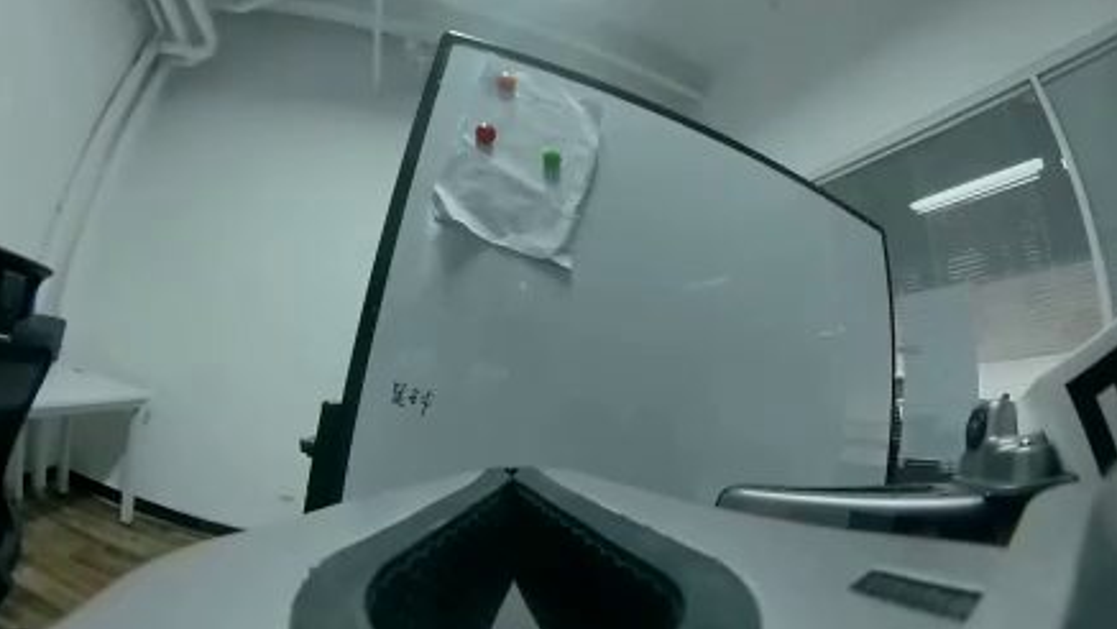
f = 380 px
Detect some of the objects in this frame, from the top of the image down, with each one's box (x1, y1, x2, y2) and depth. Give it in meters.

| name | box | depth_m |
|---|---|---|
| whiteboard | [340, 36, 895, 504] | 0.578 |
| white plastic sheet | [435, 66, 601, 268] | 0.528 |

